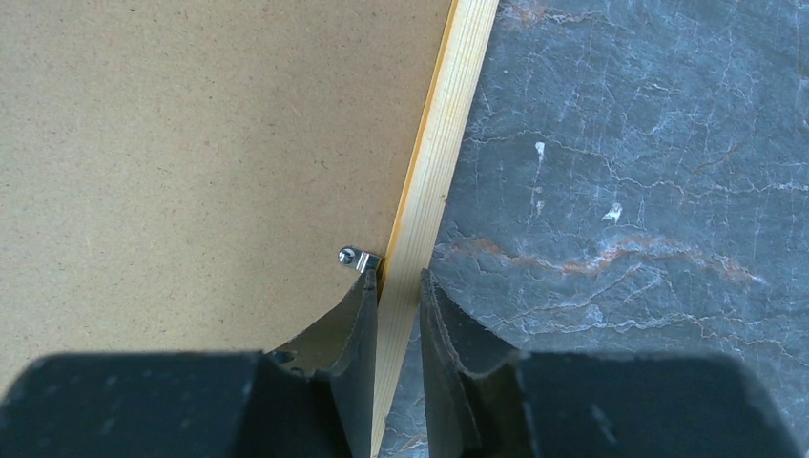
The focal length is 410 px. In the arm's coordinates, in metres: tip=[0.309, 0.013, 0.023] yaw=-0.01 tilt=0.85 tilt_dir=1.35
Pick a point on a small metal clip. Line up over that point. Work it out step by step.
Small metal clip: pixel (355, 258)
Spot straight below the gripper: (394, 274)
Offset right in the image ≈ -0.014 m
Offset up in the image ≈ 0.006 m
Image right, in the arm's axes = (cos(yaw), sin(yaw)) = (cos(-0.01), sin(-0.01)) = (1.000, -0.010)
Image up, in the arm's axes = (-sin(yaw), cos(yaw)) = (0.010, 1.000)
Move = offset right × image right + offset up × image up = -0.014 × (1.000, -0.010) + 0.006 × (0.010, 1.000) = (-0.014, 0.006) m
New position = tip + move = (0.309, 0.013) + (-0.014, 0.006) = (0.295, 0.019) m
Length of the move = √((-0.014)² + 0.006²) = 0.015 m
Lined up already (within 0.02 m)? 0.015 < 0.02, so yes
